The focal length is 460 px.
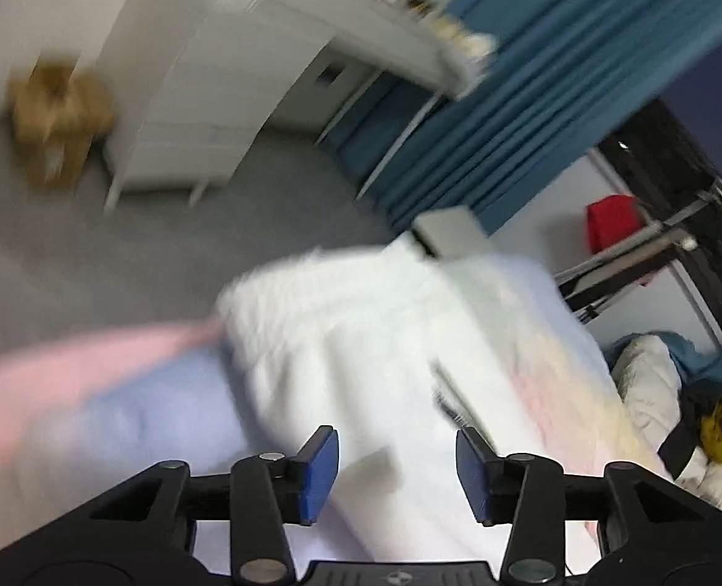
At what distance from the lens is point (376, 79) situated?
189.6 centimetres

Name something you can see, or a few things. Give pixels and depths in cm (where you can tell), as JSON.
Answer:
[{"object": "brown paper bag", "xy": [57, 119], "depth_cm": 86.9}, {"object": "white cabinet", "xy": [223, 101], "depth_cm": 103.6}, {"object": "sheet", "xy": [118, 409]}]

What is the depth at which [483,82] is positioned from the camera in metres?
1.745

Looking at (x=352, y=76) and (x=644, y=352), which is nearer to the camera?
(x=644, y=352)

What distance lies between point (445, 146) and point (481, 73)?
0.352 metres

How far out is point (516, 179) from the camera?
1762mm

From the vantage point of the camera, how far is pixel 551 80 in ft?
5.357

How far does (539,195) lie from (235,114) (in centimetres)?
126.2

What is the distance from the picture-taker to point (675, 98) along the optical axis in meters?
1.512

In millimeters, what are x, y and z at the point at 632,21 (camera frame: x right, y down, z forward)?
(1067, -1138, 1385)

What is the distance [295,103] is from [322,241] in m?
0.642

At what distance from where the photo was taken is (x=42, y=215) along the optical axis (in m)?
0.957

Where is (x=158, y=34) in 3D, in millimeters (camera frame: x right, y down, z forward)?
(-475, -597, 862)

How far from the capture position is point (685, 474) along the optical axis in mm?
1024

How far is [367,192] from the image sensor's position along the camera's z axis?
201.8 cm

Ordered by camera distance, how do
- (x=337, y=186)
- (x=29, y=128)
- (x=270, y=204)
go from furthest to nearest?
(x=337, y=186) → (x=270, y=204) → (x=29, y=128)

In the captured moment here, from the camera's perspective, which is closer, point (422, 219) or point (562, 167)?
point (422, 219)

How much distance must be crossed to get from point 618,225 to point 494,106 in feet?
2.398
